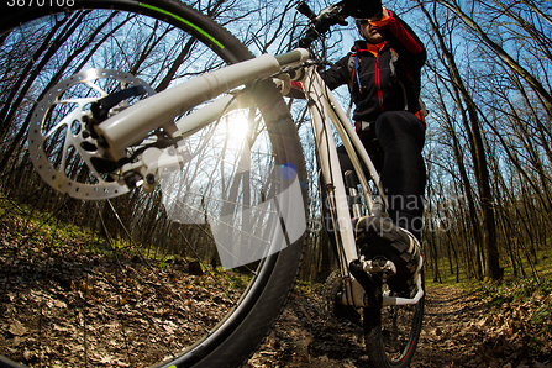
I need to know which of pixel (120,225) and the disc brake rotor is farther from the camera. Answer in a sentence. Pixel (120,225) is deeper.
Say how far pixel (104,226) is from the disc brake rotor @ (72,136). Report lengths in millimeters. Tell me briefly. Looks like 134 millimeters.
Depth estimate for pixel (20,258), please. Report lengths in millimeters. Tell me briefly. 513 millimeters, roughly.
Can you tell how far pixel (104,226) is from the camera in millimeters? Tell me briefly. Somewhere near 497 millimeters.
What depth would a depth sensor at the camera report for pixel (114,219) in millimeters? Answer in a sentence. The camera is 522 millimeters from pixel (114,219).
